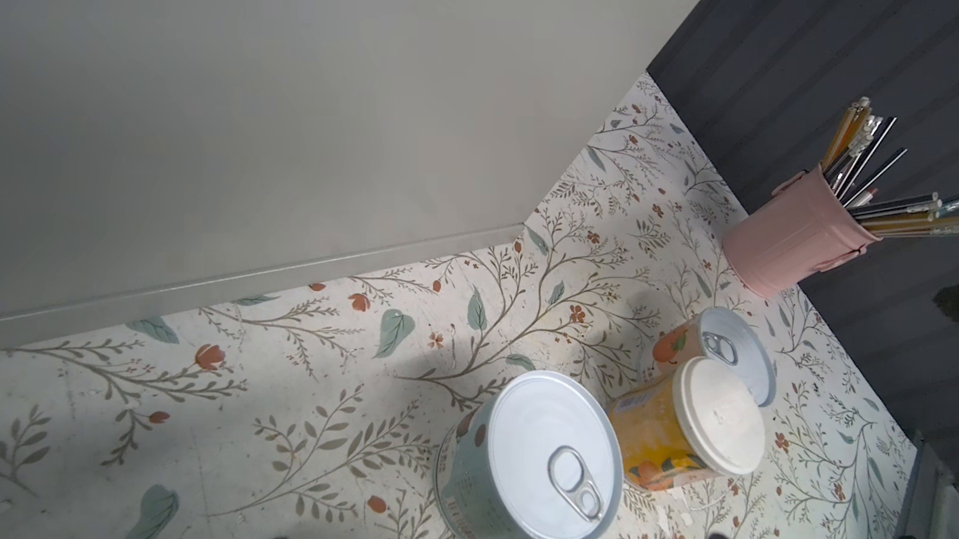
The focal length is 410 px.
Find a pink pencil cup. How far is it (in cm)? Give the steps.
Location: (801, 235)
Edges: (769, 201), (818, 271)
Size in the image = √((818 − 769)² + (271 − 201)²) = 85 px
Real size ≈ 8.8 cm
Depth = focal length × real size / size in the image = 410 × 8.8 / 85 = 42.4 cm
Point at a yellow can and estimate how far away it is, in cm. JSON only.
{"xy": [687, 425], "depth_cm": 22.5}
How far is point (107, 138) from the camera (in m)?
0.114
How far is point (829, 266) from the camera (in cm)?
44.2
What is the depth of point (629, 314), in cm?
35.8
